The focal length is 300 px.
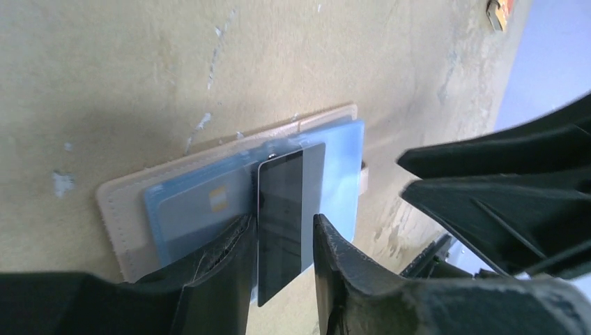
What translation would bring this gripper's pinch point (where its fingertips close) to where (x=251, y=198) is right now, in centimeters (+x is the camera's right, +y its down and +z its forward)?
(-1.7, -1.1, 0.6)

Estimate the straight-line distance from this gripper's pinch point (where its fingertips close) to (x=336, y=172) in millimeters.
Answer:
67

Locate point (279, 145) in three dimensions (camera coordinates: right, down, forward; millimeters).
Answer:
(-11, -13, 161)

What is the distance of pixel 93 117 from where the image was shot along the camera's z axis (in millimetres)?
97

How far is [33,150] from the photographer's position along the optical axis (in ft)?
0.290

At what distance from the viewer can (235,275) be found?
0.331ft

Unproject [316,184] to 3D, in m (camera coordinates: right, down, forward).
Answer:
(0.010, 0.009, 0.183)

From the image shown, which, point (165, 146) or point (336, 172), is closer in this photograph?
point (165, 146)

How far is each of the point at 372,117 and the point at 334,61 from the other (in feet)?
0.226

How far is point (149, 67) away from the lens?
0.344 feet

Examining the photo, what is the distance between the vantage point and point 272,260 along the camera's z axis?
0.166 metres

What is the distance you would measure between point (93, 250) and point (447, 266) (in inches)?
19.49

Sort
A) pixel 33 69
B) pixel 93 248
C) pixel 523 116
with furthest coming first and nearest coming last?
pixel 523 116 > pixel 93 248 > pixel 33 69

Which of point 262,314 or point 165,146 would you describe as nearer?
point 165,146

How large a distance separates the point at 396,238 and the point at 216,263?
0.313 m

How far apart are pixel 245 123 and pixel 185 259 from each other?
0.074 metres

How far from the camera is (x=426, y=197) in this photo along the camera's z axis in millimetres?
166

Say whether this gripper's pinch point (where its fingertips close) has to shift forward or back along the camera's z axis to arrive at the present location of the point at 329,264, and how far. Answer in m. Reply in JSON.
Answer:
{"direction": "back", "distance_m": 0.062}

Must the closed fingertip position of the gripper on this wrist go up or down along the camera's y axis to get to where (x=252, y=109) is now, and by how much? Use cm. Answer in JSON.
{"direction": "up", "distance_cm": 5.4}

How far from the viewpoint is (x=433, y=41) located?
270mm

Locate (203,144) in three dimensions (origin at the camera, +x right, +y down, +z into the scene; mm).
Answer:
(-42, -11, 130)

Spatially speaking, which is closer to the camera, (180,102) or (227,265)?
(227,265)

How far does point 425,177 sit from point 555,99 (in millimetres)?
529

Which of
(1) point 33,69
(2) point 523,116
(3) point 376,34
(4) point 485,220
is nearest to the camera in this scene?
(1) point 33,69

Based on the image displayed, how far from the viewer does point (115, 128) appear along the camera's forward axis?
0.103m

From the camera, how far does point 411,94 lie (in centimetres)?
26.9

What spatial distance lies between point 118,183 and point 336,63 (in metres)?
0.132
